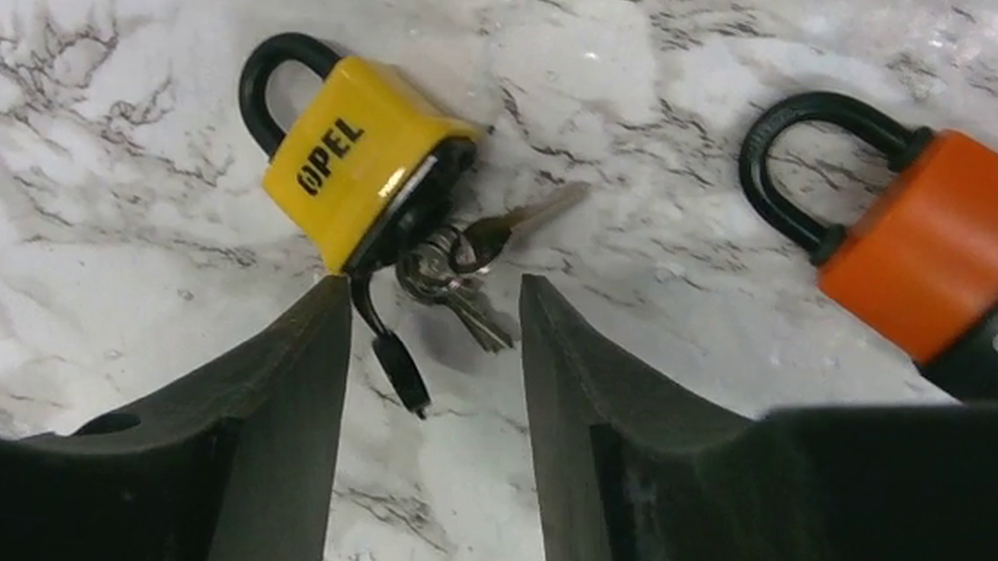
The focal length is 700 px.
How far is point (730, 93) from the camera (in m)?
0.162
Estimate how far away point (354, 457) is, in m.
0.219
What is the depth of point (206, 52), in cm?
20.8
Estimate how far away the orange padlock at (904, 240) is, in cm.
13.6
